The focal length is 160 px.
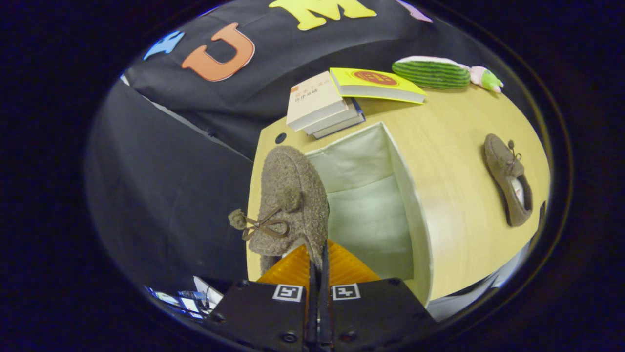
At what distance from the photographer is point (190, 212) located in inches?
24.31

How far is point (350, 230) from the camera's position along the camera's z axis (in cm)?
30.6

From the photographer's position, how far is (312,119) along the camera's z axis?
39.8cm

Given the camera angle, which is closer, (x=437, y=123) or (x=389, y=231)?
(x=389, y=231)

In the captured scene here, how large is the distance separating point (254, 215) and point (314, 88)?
50.9 cm

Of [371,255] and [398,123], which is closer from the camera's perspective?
[371,255]

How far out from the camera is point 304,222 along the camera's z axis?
0.422 feet

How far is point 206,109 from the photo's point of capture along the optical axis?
58.9 cm

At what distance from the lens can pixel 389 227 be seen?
272 millimetres

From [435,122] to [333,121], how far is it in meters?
0.29

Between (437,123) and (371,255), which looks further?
(437,123)

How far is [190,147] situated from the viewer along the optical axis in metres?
0.61

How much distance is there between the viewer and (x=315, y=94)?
16.08 inches

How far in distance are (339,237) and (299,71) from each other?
27.47 inches

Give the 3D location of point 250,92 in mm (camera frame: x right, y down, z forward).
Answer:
(-304, -468, 569)

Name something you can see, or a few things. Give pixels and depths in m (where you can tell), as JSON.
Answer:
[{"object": "wooden table", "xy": [459, 146]}, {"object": "brown fuzzy shoe", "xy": [290, 195]}, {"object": "green striped plush toy", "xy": [439, 72]}, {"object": "open white storage box", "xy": [407, 195]}, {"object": "yellow book", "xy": [376, 84], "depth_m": 0.319}]

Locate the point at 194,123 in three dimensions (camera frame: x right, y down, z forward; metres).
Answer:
(-0.703, -0.380, 0.645)

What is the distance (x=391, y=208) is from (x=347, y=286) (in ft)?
0.83
